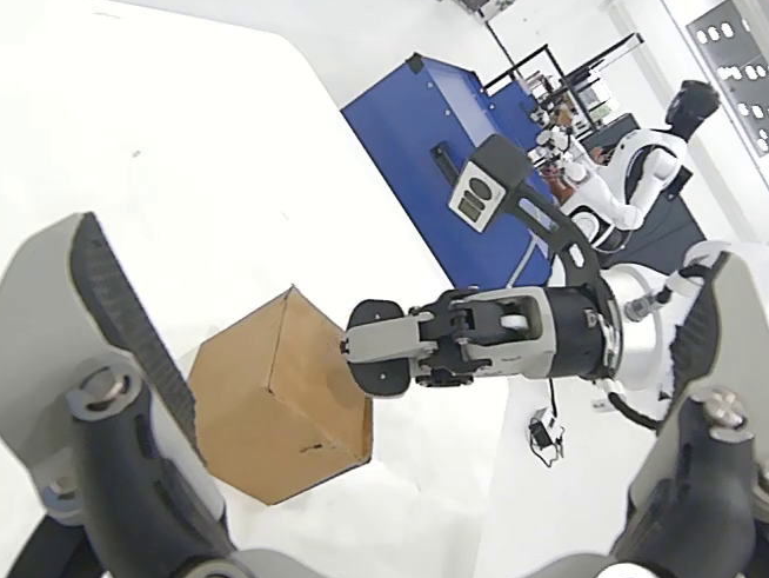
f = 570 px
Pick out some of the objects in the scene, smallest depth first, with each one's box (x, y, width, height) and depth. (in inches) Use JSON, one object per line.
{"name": "brown cardboard box", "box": [189, 287, 184, 217], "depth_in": 11.5}
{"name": "white humanoid robot", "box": [539, 80, 181, 173], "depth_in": 94.9}

